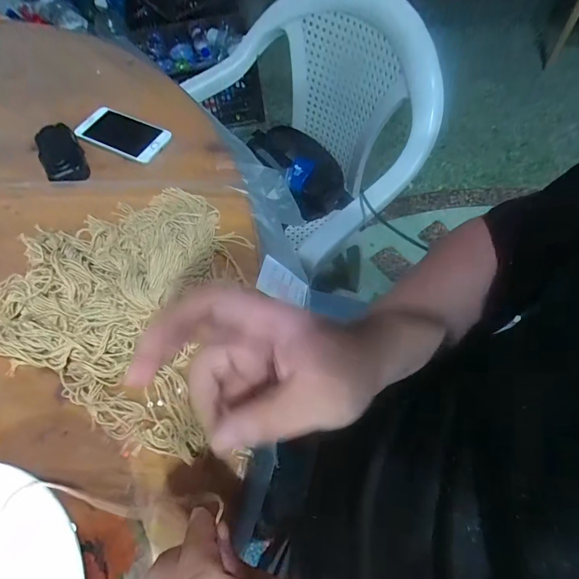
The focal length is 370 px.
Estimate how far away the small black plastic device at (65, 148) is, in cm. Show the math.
Edges: (51, 124), (70, 181)
Actual size across the line of sight ≈ 7.9 cm
Size in pixels = sqrt((70 - 51)^2 + (181 - 124)^2) = 60 px
Depth = focal length * actual size / size in pixels = 370 * 7.9 / 60 = 48.7 cm
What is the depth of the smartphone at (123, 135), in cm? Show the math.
Edges: (83, 120), (161, 150)
Actual size across the line of sight ≈ 11.6 cm
Size in pixels = sqrt((161 - 83)^2 + (150 - 120)^2) = 84 px
Depth = focal length * actual size / size in pixels = 370 * 11.6 / 84 = 51.1 cm
